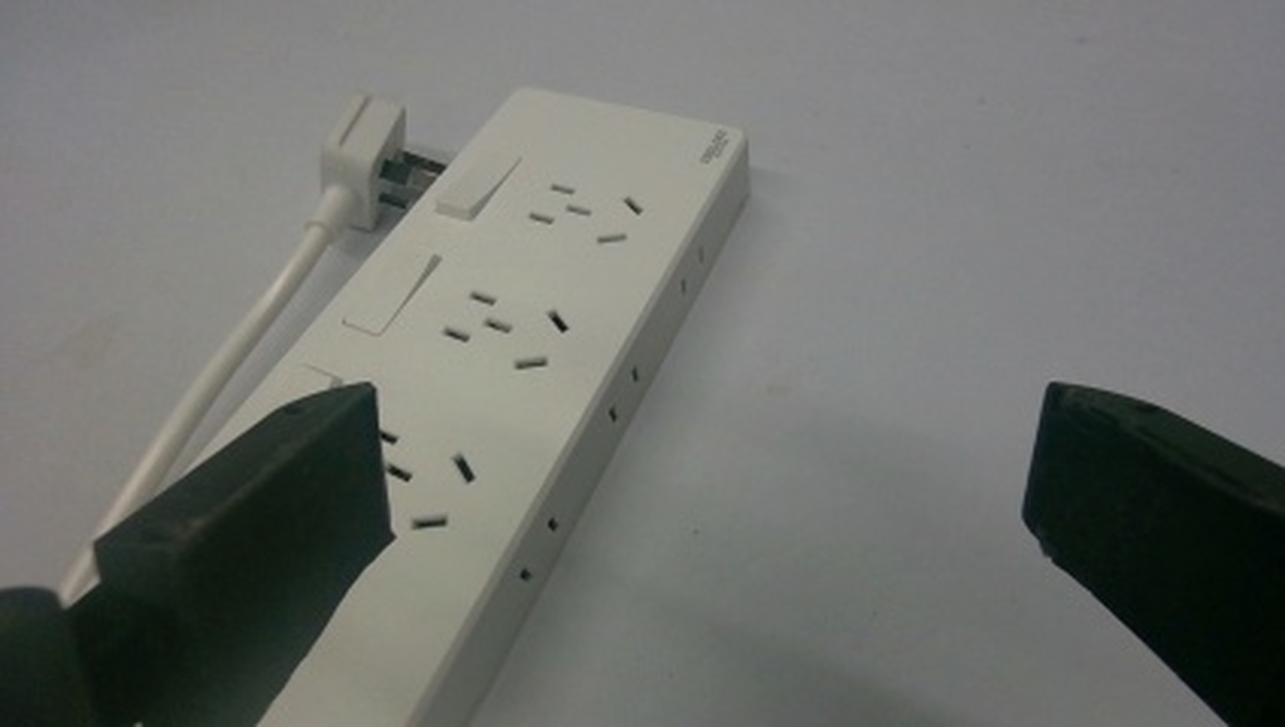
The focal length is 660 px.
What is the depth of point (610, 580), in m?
0.155
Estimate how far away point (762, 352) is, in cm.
18.5
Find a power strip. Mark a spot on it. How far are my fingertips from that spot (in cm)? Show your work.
Where the fingertips would meet: at (693, 401), depth ≈ 11.2 cm
Power strip: at (507, 316), depth ≈ 17.1 cm
Ahead = object depth - fingertip depth = 17.1 - 11.2 = 5.9 cm
Right of the fingertips ≈ -4.3 cm
Down from the fingertips ≈ -1.8 cm
Straight-line distance = sqrt(ahead^2 + right^2 + down^2) = sqrt(5.9^2 + (-4.3)^2 + (-1.8)^2) = 7.5 cm
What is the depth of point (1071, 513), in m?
0.083
